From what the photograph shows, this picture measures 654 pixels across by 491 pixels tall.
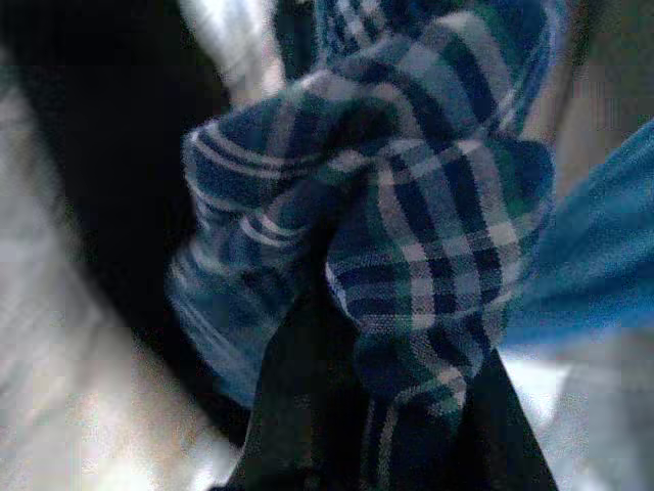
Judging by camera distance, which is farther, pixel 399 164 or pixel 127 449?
pixel 127 449

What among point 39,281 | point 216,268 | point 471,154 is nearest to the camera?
point 471,154

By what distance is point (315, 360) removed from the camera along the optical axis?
6.2 centimetres

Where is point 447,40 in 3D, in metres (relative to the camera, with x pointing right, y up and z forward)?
(0.017, 0.028, 0.057)

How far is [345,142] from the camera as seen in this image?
0.064 meters

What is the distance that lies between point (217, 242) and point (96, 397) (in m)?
0.864

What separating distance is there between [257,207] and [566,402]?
29.16 inches

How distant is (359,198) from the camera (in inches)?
2.42

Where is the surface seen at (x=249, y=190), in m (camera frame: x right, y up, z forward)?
(-0.012, 0.008, 0.067)

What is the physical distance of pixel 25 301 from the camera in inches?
34.63

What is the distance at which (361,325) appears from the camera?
0.062 metres

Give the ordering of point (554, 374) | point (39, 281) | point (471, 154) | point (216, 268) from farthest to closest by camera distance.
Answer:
point (39, 281)
point (554, 374)
point (216, 268)
point (471, 154)

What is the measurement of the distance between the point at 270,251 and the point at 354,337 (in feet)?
0.067

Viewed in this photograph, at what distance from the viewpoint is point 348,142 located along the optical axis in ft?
0.211

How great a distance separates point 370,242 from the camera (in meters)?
0.059

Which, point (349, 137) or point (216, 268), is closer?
point (349, 137)

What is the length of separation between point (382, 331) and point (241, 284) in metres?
0.036

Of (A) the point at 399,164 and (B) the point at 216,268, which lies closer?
(A) the point at 399,164

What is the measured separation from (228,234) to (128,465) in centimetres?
81.7

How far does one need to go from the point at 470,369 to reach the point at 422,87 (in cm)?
4.0

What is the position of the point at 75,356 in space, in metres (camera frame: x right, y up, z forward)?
(-0.494, -0.226, 0.816)

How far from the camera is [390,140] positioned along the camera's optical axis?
0.060 meters

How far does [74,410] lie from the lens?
2.548 feet
